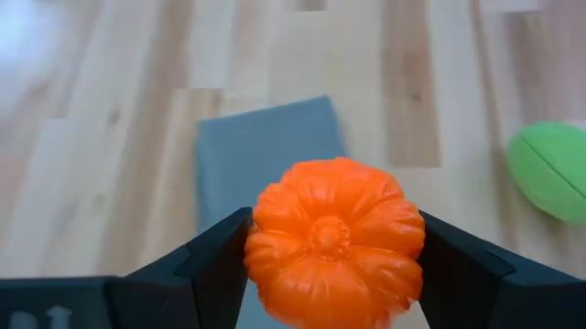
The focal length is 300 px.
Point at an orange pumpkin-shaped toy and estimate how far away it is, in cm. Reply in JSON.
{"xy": [331, 239], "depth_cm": 7.4}
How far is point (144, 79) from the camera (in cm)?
28.0
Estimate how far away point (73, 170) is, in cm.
26.0
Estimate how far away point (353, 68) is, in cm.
25.1
